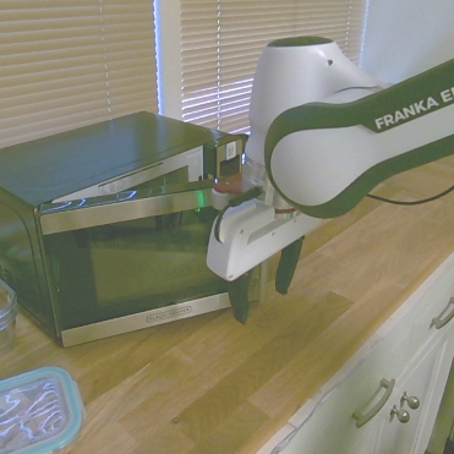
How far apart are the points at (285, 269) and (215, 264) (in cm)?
15.8
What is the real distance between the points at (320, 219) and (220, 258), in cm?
18.2
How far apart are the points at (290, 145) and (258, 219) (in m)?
0.16
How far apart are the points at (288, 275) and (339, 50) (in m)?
0.31
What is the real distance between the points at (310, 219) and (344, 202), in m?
0.24
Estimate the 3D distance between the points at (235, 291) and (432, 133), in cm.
33.0
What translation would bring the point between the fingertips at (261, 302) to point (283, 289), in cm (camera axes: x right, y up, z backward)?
3.3, 1.4, -1.8
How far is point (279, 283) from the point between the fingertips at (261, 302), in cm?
4.1
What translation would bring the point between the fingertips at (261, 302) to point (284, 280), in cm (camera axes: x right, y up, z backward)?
3.3, 2.8, -1.2
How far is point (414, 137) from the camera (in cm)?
35.0
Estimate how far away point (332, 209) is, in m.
0.40
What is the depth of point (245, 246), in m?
0.54
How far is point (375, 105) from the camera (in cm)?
36.0
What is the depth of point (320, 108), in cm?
39.0
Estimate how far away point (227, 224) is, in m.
0.52
